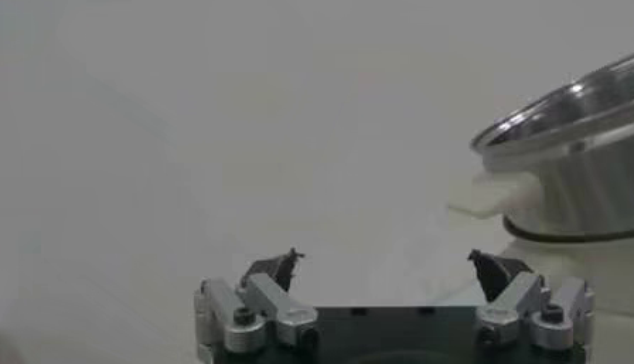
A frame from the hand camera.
[request] I need to know: is the point at <186, 48> over 26 cm from the camera? (yes/no)
[reply] yes
[request] What distance is there between the point at <163, 81> and the point at <379, 170>? Give it in centimeters.
[reply] 30.6
[request] Camera-to-point at <379, 170> range? Give it in centimeters.
[reply] 64.6
[request] Is the distance from the camera to the point at <532, 155> smaller than the distance from the camera to the point at <163, 81>? (yes/no)
[reply] yes
[request] Camera distance of the point at <79, 115>? Give it in centimeters.
[reply] 59.5
[request] Say the depth of the point at <183, 33>. Give it in centimeters.
[reply] 59.9
[request] Compute the depth of the point at <208, 123> in camera coordinates. Give it in centimeters.
[reply] 61.3
